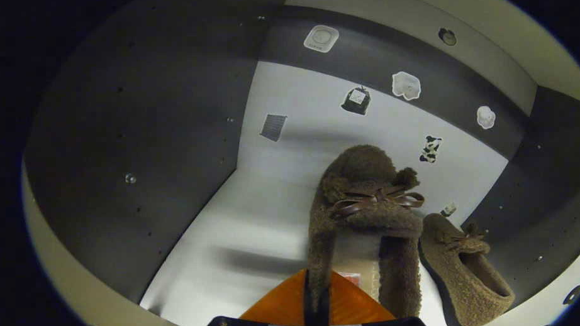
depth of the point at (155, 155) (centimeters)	12.1
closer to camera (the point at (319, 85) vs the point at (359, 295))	point at (359, 295)
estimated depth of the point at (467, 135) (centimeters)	23.0
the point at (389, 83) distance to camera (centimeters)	22.8
